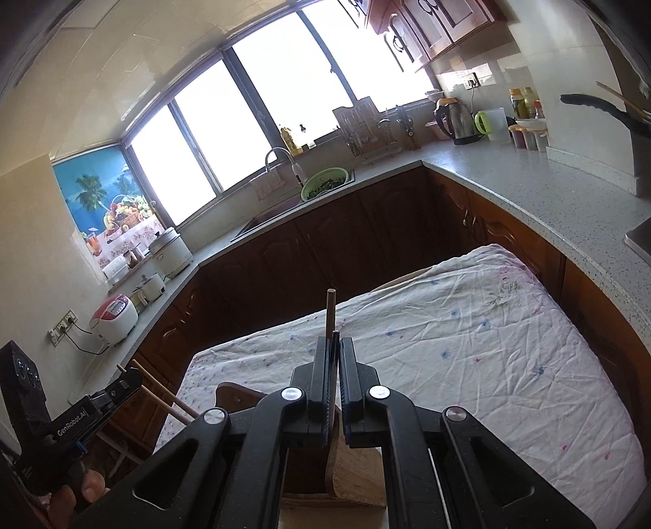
> For this image, determine the depth of the point at [358, 476].
The camera sees the point at [358, 476] at a depth of 0.15 m.
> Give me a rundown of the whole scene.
It's a kitchen with a pale speckled counter running around dark brown wooden cabinets, under a wide, bright window. A table with a white patterned cloth sits in the middle, with a brown wooden item and some thin wooden sticks near the black gripper. The counter holds a sink with a green basin, a kettle, jars and some white appliances.
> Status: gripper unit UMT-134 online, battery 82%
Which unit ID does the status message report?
The status message reports unit UMT-134.
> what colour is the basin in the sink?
Light green
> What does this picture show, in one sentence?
A wide-angle view of a home kitchen, with black gripper arms reaching over a table covered by a white patterned cloth.
